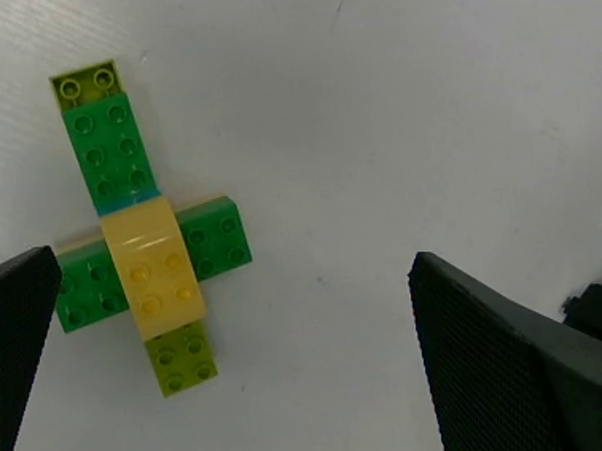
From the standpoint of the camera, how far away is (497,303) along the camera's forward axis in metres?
0.11

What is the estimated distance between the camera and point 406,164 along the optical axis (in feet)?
1.25

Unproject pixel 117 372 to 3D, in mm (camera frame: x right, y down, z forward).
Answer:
(-102, 81, 342)

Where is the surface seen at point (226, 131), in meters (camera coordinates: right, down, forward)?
(-0.041, -0.052, 0.338)

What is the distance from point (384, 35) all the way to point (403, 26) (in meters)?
0.01

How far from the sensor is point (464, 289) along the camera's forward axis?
0.392 feet

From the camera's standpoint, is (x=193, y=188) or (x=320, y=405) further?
(x=320, y=405)

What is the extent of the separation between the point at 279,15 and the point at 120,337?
19.7 cm

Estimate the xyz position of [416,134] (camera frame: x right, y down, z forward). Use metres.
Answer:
(0.070, -0.055, 0.381)

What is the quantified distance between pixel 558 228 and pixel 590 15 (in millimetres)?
142

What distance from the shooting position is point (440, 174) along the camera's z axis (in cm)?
39.2

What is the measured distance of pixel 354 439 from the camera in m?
0.41

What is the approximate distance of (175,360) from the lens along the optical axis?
331 mm

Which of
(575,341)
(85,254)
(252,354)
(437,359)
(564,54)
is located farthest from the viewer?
(564,54)

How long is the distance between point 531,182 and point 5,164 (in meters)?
0.32

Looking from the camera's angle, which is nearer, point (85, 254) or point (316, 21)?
point (85, 254)

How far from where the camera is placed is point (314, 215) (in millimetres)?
367

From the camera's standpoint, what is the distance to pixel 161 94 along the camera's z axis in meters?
0.32

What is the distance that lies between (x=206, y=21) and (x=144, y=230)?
4.85 inches

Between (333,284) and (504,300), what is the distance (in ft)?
0.88

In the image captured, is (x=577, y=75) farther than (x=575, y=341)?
Yes

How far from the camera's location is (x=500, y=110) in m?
0.40

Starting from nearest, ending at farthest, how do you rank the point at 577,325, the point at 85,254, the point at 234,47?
the point at 85,254, the point at 234,47, the point at 577,325
